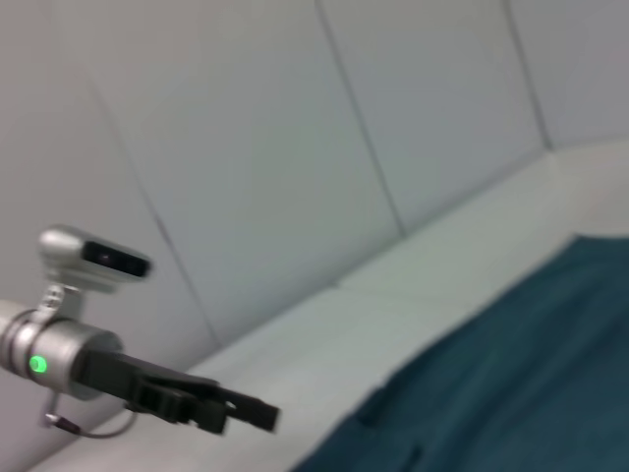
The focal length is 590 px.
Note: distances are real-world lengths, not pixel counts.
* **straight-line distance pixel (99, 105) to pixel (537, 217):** 67 centimeters
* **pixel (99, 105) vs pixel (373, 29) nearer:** Pixel (99, 105)
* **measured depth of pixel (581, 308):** 58 centimeters
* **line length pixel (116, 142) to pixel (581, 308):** 66 centimeters
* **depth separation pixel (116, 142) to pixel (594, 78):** 24 centimeters
